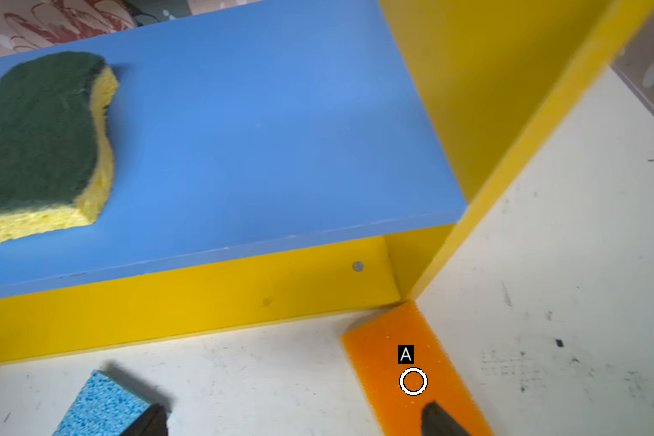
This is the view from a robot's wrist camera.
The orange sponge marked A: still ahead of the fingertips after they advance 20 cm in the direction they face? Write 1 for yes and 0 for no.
0
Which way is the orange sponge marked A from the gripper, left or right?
right
